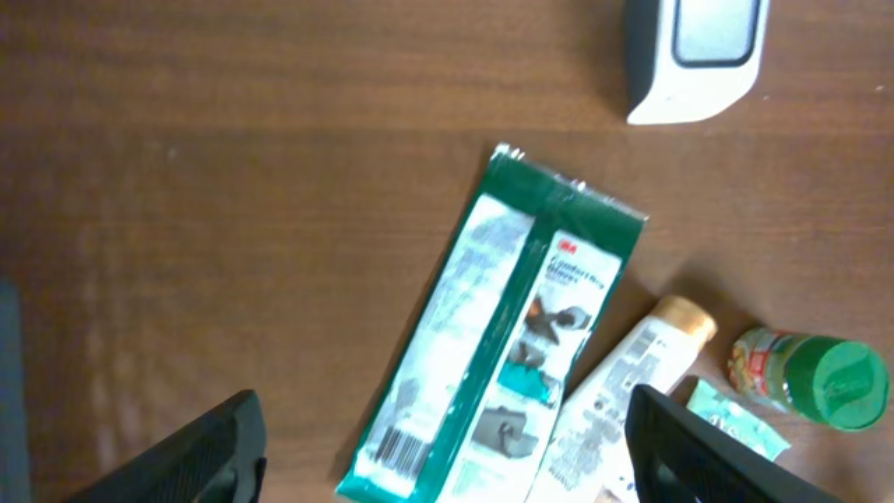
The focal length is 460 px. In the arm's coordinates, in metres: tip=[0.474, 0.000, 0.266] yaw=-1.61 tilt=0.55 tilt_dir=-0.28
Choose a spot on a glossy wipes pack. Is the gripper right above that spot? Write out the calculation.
Glossy wipes pack: pixel (454, 440)
Going straight down, the gripper lands at: (396, 319)
Gap right in the image ≈ 0.046 m
Gap up in the image ≈ -0.092 m
Image right, in the arm's axes = (cos(yaw), sin(yaw)) = (cos(-1.61), sin(-1.61)) = (-0.039, -0.999)
Image up, in the arm's axes = (-sin(yaw), cos(yaw)) = (0.999, -0.039)
Move = gap right * image right + gap up * image up = 0.046 * (-0.039, -0.999) + (-0.092) * (0.999, -0.039) = (-0.094, -0.042) m
New position = tip + move = (0.474, 0.000) + (-0.094, -0.042) = (0.380, -0.042) m
Distance to move = sqrt((-0.094)^2 + (-0.042)^2) = 0.103 m
Lined up (within 0.02 m)? 0.103 >= 0.02, so no
